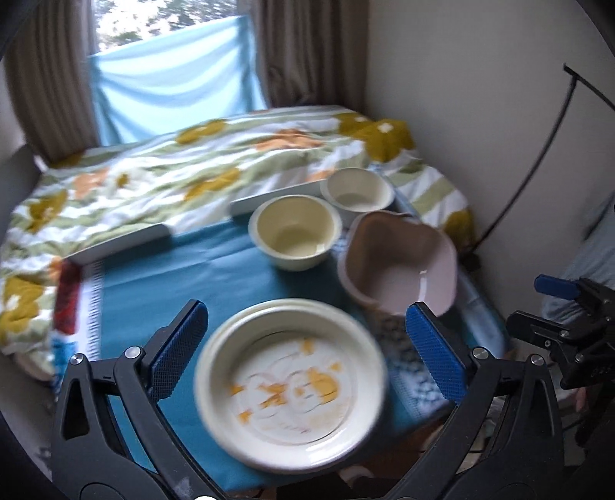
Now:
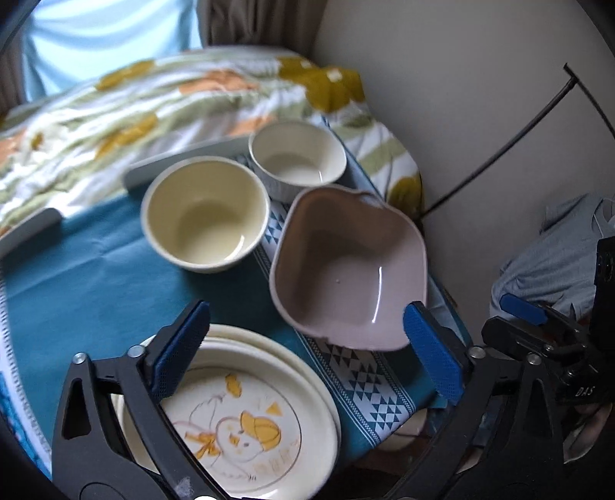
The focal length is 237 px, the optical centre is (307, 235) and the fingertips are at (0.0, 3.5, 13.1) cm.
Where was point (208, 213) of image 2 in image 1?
[294, 234]
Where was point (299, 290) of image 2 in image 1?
[362, 285]
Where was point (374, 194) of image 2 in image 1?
[413, 216]
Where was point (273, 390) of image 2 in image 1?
[338, 351]
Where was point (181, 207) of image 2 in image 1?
[277, 228]
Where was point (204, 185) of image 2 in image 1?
[292, 214]
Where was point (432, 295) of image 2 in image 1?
[465, 292]
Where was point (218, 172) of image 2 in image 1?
[303, 205]
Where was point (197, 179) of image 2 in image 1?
[288, 210]
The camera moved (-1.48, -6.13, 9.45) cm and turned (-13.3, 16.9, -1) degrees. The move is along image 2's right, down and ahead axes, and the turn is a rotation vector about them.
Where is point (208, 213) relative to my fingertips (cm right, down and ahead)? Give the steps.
In image 1: (294, 234)
Lens distortion: small
Corrected for the turn = (294, 234) rotated by (13.3, -16.9, 1) degrees = (219, 175)
Disparity in y = 175 - 213 = -38 px
Pixels from centre = 175 - 235 = -60 px
Depth = (focal length * move down - pixels from centre * move ahead) / disparity = (237 * (-6.13) - (-60) * 9.45) / (-38) = (-1452.81 - (-567)) / (-38) = -885.81 / (-38) = 23.3 cm
Right of the camera ≈ -10.4 cm
Down from the camera ≈ -2.3 cm
Offset = (right, down, depth) - fingertips = (-10.4, -2.3, 23.3) - (0.0, 3.5, 13.1) = (-10.4, -5.8, 10.2) cm
Would the fingertips close on that exact spot? no
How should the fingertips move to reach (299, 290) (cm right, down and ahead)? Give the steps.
In image 1: (362, 285)
Lens distortion: small
Corrected for the turn = (362, 285) rotated by (13.3, -16.9, 1) degrees = (290, 229)
Disparity in y = 229 - 290 = -61 px
Pixels from centre = 229 - 235 = -6 px
Depth = (focal length * move down - pixels from centre * move ahead) / disparity = (237 * (-6.13) - (-6) * 9.45) / (-61) = (-1452.81 - (-56.7)) / (-61) = -1396.11 / (-61) = 22.9 cm
Right of the camera ≈ -0.8 cm
Down from the camera ≈ 5.5 cm
Offset = (right, down, depth) - fingertips = (-0.8, 5.5, 22.9) - (0.0, 3.5, 13.1) = (-0.8, 2.0, 9.8) cm
Would the fingertips close on that exact spot? no
